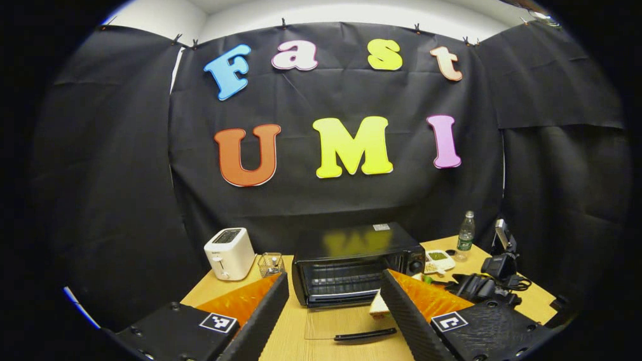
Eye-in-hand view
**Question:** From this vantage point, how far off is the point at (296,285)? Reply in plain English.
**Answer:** Its depth is about 43.1 centimeters.

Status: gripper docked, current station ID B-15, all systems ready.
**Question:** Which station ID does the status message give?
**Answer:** The station ID is B-15.

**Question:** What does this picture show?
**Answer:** It shows a wooden table with a white toaster, a black toaster oven and a bottle on it, in front of a black curtain with colorful letters reading "Fast UMI".

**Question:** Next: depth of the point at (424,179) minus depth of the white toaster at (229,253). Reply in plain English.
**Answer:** Looks like 25.2 centimeters.

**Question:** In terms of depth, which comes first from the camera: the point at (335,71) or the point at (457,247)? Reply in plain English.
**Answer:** I'd say the point at (457,247).

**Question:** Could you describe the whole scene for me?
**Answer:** A wooden table stands in front of black curtains decorated with large colorful letters that spell "Fast UMI". On the table are a white toaster, a clear glass, a black toaster oven, a bottle with a green label and some black equipment with cables. Two gripper fingers with orange parts and black-and-white square markers reach in from the bottom of the wide, round-edged view.

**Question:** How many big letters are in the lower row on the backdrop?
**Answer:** There are three letters in the lower row.

